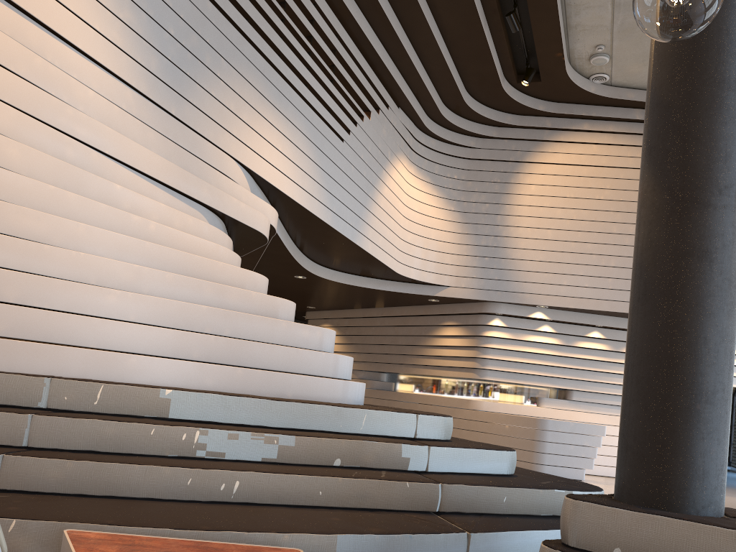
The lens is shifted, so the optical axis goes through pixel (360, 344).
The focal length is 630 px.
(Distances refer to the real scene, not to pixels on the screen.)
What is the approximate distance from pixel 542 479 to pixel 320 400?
5.26ft

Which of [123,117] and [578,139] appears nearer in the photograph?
[123,117]

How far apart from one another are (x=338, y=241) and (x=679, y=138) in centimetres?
597

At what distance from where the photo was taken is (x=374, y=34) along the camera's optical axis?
7.76 metres

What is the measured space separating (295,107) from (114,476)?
459cm

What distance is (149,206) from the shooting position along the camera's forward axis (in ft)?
14.2

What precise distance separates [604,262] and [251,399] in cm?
801

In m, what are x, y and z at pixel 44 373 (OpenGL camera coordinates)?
(-1.66, -0.15, -3.33)

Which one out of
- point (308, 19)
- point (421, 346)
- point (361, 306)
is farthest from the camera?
point (361, 306)

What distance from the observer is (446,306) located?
440 inches

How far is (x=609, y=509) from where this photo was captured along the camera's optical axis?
7.27 feet

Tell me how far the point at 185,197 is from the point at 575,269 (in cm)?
714

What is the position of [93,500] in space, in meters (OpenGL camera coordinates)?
(-1.24, -0.72, -2.93)

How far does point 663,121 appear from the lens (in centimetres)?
242

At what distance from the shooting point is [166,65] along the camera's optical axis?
457 cm

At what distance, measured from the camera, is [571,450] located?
10.0 m

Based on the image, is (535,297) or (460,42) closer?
(460,42)

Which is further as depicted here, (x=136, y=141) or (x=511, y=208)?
(x=511, y=208)

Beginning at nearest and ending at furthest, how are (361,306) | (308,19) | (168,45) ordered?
(168,45) → (308,19) → (361,306)

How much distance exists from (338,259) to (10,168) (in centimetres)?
602

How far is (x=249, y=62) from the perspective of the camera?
555 cm

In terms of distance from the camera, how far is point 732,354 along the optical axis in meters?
2.31

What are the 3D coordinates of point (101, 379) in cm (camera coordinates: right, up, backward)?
(-141, -19, -346)
